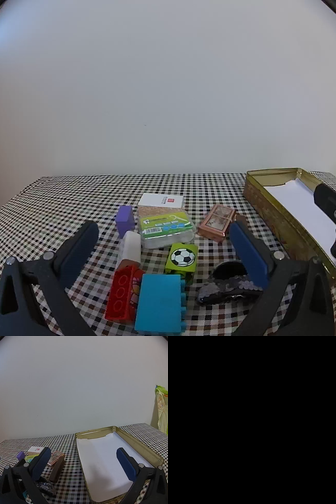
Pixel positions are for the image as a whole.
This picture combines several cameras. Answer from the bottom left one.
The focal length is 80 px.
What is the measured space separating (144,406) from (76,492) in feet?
2.01

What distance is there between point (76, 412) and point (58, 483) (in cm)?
34.6

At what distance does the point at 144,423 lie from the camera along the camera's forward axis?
1.479ft

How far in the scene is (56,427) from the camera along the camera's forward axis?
17.44 inches

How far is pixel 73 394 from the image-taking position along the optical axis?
40.3 cm

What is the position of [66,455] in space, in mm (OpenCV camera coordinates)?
(-63, 130, 270)

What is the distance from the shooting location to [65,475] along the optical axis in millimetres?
179

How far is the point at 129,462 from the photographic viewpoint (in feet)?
0.21

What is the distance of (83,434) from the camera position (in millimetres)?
340

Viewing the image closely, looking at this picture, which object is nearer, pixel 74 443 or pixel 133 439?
pixel 133 439

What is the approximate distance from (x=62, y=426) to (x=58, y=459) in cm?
24.4

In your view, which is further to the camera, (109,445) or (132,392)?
(132,392)

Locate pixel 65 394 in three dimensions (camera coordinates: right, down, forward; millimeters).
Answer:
(-99, -135, 400)

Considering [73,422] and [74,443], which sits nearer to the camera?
[74,443]

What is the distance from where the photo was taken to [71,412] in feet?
1.40

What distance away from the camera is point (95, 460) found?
8.83 inches

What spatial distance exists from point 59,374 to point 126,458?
0.45 metres

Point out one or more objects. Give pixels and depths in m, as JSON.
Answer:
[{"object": "gold tin", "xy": [140, 449], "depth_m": 0.196}, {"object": "brown box", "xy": [57, 470], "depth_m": 0.173}]
